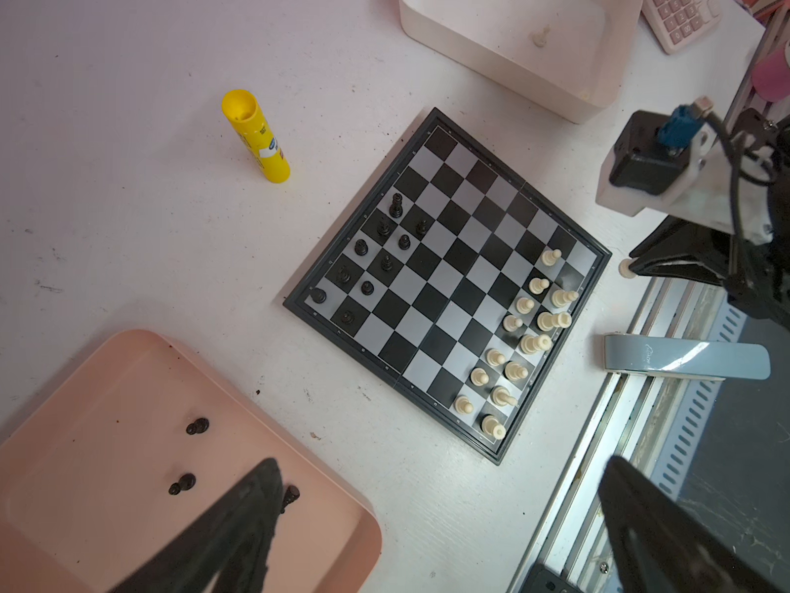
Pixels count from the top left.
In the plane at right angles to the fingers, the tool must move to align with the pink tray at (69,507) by 29.9 cm to the left and 18.0 cm down.
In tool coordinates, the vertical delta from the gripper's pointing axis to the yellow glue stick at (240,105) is 9.3 cm up.
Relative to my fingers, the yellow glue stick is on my left.
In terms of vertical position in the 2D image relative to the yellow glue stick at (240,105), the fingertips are further down.
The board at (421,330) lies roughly 23.0 cm from the fingertips.
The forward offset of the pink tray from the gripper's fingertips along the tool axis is 11.0 cm.
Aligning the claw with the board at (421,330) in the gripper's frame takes 1.4 cm to the left and 8.8 cm down.
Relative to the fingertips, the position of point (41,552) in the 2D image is lower.
